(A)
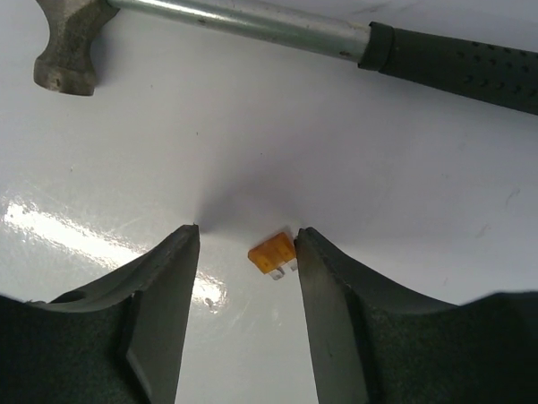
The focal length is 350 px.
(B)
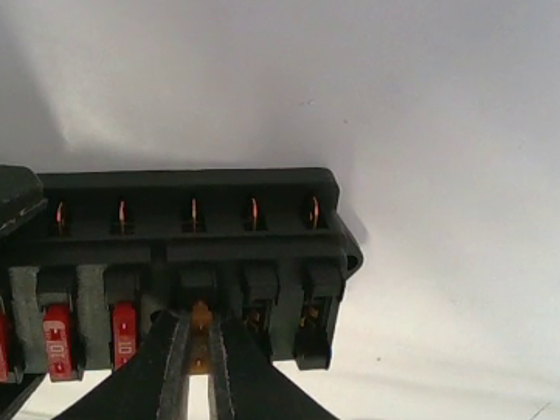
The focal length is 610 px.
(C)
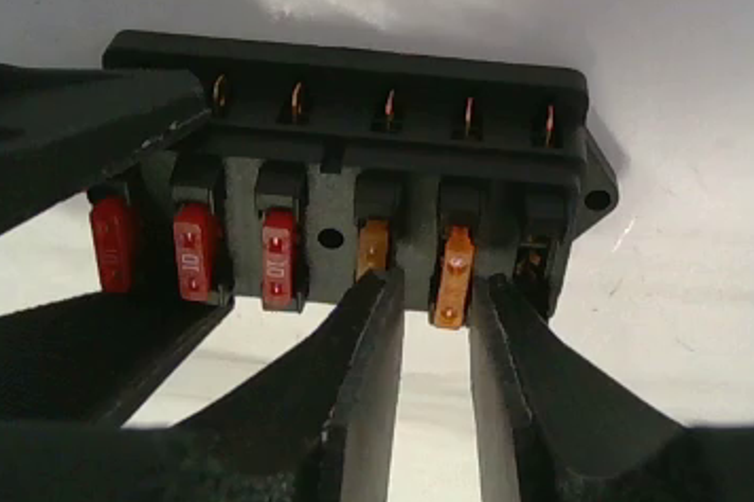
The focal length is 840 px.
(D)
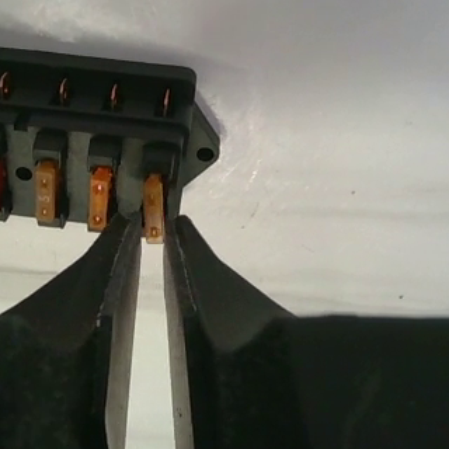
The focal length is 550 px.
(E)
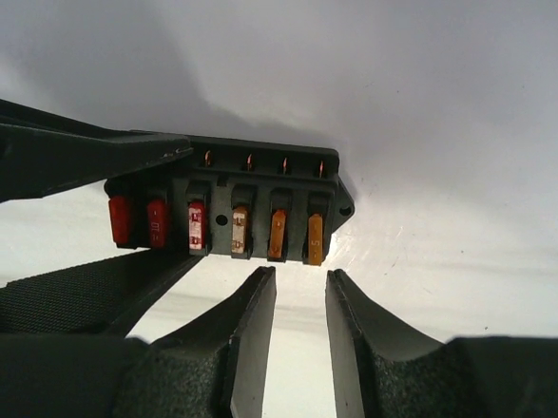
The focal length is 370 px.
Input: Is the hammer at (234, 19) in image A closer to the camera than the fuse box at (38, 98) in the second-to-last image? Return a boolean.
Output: true
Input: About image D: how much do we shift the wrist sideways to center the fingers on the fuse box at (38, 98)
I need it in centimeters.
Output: 2.9 cm to the left
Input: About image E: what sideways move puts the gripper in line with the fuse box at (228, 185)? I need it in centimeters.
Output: 2.7 cm to the left
